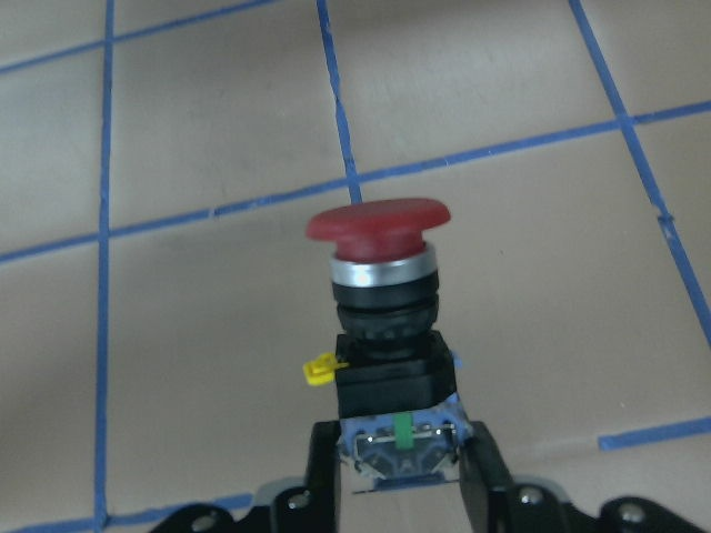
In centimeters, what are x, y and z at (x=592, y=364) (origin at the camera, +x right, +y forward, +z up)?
(17.4, 38.6, -7.5)

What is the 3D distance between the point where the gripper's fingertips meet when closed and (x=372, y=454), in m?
0.029

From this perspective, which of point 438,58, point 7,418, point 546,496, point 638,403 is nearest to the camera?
point 546,496

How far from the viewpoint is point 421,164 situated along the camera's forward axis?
0.471 metres

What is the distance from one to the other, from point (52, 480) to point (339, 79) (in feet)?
1.452

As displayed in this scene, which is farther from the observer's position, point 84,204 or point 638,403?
point 84,204

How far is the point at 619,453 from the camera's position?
14.24 inches

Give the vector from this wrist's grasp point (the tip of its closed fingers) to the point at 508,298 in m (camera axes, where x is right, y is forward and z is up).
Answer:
(0.107, 0.254, 0.032)

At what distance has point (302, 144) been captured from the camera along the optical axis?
49.8 centimetres

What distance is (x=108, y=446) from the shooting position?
0.420 metres

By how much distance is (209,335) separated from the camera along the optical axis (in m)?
0.442

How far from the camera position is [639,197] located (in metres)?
0.429

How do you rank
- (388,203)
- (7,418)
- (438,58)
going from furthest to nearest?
(438,58) → (7,418) → (388,203)

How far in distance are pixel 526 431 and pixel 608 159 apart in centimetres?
24.3

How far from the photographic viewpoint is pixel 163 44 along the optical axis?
575mm

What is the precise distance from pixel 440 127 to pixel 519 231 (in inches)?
5.01

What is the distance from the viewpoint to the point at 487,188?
0.452 metres

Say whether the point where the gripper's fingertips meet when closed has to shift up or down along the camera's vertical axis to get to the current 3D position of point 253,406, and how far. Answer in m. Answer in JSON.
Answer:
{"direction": "down", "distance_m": 0.055}

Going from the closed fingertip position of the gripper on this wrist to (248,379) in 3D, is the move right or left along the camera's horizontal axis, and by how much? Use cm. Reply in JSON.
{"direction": "left", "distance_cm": 10.4}

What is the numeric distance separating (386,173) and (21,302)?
36.3cm

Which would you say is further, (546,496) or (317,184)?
(317,184)

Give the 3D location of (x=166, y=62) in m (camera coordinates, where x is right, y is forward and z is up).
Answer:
(-0.214, 0.565, 0.223)

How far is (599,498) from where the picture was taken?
0.354 metres

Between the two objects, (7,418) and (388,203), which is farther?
(7,418)

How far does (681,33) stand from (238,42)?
0.442m

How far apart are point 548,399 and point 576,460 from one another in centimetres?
4.5

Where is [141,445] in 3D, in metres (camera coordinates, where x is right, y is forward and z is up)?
(-0.177, 0.416, -0.146)
